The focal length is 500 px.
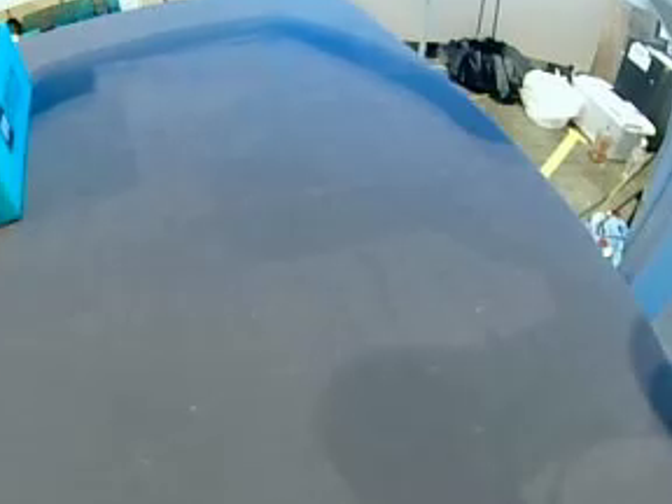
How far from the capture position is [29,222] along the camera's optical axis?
0.474 m

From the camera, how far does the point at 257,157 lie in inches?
22.45

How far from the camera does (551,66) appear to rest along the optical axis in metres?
2.628

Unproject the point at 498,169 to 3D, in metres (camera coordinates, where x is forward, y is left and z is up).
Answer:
(0.611, -0.213, 0.112)

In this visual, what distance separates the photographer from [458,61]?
2.381m

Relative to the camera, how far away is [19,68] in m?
0.627

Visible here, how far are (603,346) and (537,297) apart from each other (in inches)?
3.41

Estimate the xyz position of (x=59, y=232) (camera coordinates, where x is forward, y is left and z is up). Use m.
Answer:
(0.466, 0.288, 0.031)

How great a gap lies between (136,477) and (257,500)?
0.302ft

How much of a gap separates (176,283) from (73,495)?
8.30 inches

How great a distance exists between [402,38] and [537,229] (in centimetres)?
222.3

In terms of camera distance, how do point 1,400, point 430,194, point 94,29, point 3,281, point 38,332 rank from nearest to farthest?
point 1,400, point 38,332, point 3,281, point 430,194, point 94,29

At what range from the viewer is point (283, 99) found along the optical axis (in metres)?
0.668

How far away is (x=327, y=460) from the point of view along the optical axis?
33.9cm

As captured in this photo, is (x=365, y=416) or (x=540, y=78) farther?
(x=540, y=78)

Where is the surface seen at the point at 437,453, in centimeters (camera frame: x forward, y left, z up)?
(35.4, -8.5, -14.7)

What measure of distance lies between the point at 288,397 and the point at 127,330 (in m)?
0.153

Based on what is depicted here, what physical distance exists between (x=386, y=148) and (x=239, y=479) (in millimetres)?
428

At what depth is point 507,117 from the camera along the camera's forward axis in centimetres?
228.9

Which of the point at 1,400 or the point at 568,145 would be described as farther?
the point at 568,145

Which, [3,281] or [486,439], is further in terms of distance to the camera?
[3,281]

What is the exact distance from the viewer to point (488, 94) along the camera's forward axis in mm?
2392

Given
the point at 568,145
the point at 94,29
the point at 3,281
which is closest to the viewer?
the point at 3,281
